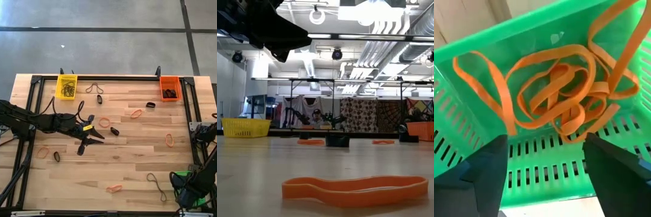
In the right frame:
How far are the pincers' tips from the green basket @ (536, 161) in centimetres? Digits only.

4.7

